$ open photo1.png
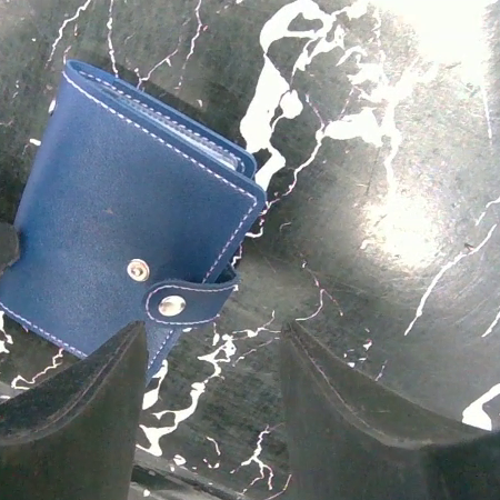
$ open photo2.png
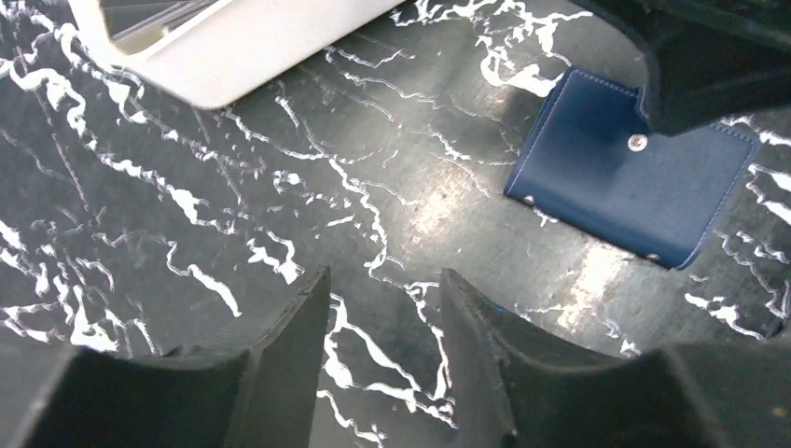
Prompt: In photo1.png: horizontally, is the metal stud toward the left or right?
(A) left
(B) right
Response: A

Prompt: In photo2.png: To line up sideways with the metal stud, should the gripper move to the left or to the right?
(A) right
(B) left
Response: A

